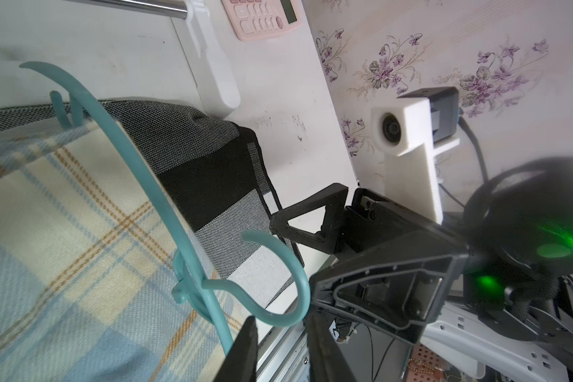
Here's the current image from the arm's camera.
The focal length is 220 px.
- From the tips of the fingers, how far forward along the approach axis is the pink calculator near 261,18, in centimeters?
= 40.6
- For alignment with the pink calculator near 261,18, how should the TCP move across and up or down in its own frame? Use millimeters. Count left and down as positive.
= (41, -170)
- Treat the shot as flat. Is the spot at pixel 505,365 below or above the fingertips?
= below
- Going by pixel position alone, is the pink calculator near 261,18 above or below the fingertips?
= above
